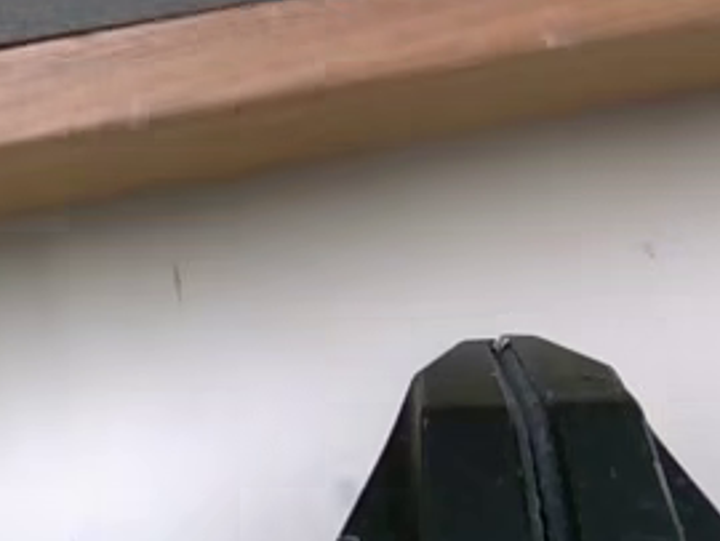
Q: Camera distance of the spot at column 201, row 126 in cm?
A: 10.6 cm
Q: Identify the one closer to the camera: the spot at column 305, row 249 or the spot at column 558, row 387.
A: the spot at column 558, row 387
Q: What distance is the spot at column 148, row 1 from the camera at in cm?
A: 10.6 cm
